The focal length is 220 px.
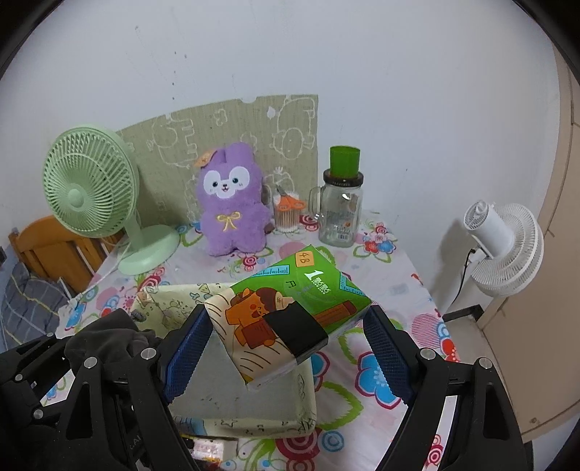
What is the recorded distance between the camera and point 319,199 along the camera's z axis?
40.9 centimetres

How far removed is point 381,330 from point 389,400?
19.9cm

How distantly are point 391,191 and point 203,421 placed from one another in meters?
0.577

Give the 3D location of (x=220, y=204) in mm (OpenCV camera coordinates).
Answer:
(-123, -79, 389)

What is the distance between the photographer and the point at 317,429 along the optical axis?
0.603 ft

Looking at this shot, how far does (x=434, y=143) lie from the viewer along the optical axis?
1.404ft

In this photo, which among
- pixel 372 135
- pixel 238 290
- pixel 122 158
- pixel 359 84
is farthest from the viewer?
pixel 372 135

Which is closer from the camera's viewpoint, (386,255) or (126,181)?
(126,181)

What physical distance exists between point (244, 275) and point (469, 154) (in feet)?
2.193

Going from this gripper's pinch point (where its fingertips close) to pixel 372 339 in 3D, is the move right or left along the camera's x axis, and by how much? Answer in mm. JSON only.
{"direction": "right", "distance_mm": 40}

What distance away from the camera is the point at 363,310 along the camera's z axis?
0.100m

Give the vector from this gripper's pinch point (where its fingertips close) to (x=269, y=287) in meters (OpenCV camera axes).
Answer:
(-0.010, -0.017, -0.020)

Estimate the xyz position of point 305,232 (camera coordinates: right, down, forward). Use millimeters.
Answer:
(36, -33, 477)

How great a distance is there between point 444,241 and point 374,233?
14.55 inches

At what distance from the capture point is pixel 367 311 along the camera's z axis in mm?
104

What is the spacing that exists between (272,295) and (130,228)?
444mm

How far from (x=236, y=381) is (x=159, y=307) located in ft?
0.443

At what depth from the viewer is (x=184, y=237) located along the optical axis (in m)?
0.489

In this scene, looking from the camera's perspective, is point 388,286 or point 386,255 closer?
point 388,286

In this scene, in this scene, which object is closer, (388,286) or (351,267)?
(388,286)

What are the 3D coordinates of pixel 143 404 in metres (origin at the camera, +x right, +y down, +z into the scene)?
(-0.043, 0.046, 0.043)

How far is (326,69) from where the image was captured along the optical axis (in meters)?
0.337

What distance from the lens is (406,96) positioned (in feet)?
1.195

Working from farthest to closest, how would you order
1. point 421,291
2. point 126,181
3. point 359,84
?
point 359,84, point 421,291, point 126,181

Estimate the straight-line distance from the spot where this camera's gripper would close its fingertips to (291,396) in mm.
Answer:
160

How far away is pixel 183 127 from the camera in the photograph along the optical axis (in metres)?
0.395

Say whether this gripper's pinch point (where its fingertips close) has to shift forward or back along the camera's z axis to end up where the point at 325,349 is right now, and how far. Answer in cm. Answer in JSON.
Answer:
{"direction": "forward", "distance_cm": 13.8}
